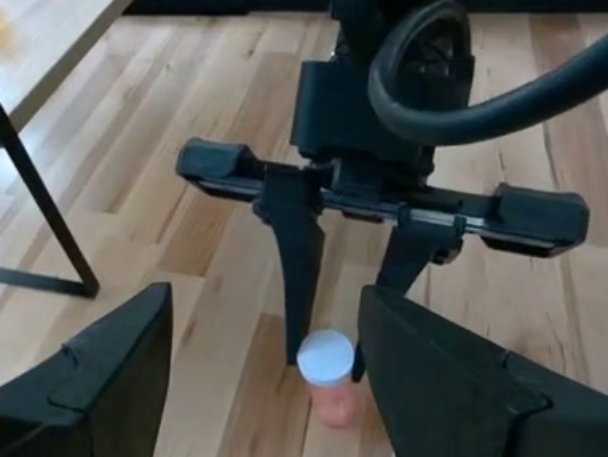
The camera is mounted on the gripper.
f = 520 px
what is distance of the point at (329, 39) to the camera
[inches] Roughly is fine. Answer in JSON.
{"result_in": 22}
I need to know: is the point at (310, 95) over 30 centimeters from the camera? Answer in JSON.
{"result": false}
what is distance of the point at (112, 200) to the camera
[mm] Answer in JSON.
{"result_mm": 405}
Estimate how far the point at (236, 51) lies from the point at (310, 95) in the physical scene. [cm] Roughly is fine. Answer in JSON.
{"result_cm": 36}
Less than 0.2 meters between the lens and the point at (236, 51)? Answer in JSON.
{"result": false}
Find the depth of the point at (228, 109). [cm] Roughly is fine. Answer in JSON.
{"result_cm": 48}
